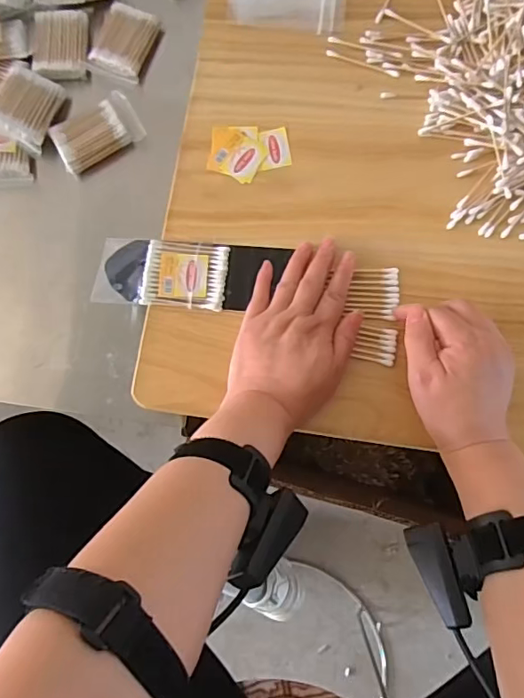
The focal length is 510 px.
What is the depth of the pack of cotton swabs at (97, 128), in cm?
53.8
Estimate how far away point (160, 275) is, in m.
0.46
